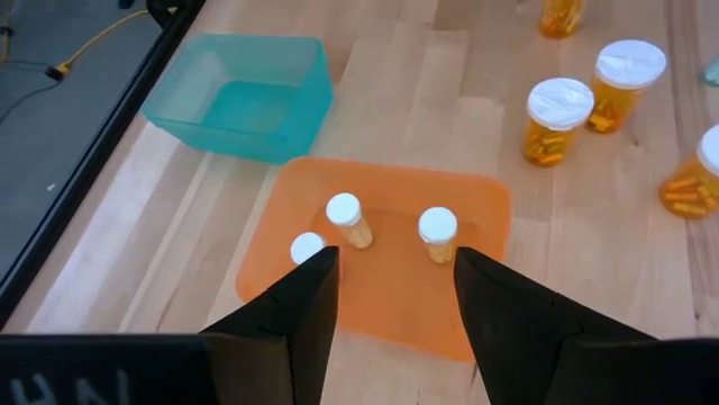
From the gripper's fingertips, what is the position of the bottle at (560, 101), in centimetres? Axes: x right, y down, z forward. (14.2, -9.9, 16.8)
